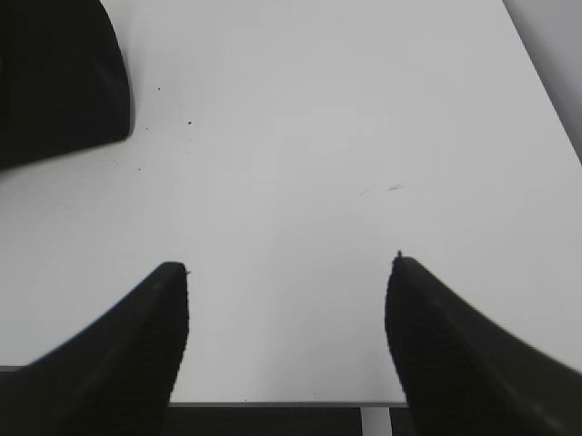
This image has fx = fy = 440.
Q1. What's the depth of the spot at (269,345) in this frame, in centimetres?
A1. 31.9 centimetres

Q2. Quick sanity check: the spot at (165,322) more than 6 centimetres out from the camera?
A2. yep

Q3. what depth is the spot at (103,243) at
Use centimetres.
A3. 36.8 centimetres

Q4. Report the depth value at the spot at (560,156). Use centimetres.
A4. 40.1 centimetres

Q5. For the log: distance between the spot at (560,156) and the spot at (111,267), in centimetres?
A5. 39.6 centimetres

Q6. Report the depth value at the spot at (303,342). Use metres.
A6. 0.320 metres

